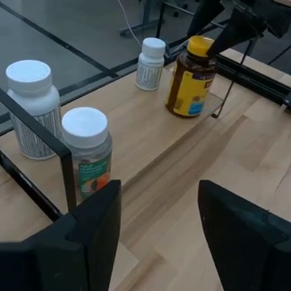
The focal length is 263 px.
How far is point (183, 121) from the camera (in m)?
0.49
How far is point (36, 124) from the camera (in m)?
0.25
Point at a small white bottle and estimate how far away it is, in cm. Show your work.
Pixel: (150, 62)
Edges: (147, 91), (154, 37)
Apparent size = √((154 − 147)² + (91 − 37)²) = 54 px
True size ≈ 10.4 cm
Distance from the camera = focal length × true size ÷ apparent size = 263 × 10.4 ÷ 54 = 50.7 cm
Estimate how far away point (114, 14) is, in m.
3.44
